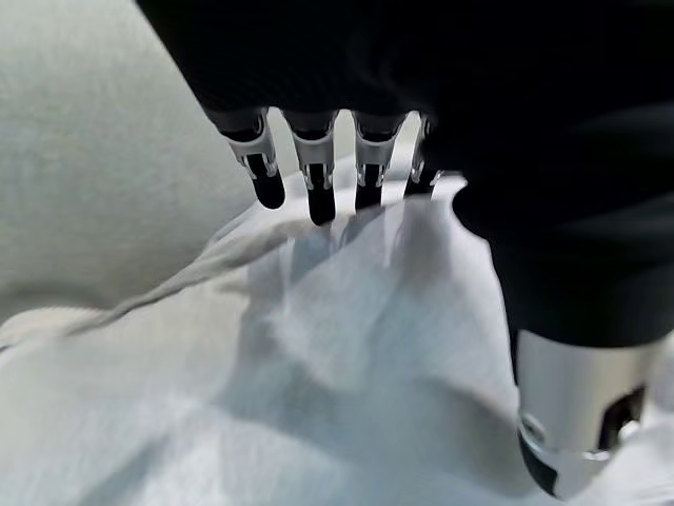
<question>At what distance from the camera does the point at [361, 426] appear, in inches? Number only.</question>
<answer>4.1</answer>
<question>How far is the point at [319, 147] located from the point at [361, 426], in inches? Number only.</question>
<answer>4.0</answer>
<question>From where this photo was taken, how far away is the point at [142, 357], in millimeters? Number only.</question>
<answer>128</answer>
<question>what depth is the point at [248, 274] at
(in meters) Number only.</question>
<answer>0.142</answer>
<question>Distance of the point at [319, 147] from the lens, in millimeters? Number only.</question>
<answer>127</answer>
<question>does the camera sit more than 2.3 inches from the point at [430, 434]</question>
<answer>yes</answer>
